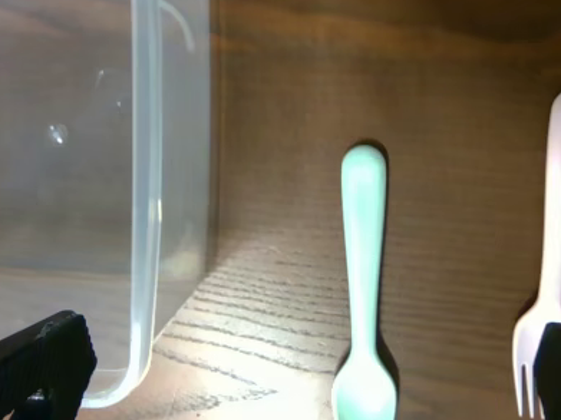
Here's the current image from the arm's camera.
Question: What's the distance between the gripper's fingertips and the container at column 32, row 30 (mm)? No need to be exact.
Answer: Around 246 millimeters to the container at column 32, row 30.

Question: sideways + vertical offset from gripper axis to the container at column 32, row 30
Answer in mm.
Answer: Move the gripper 150 millimeters left and 44 millimeters up.

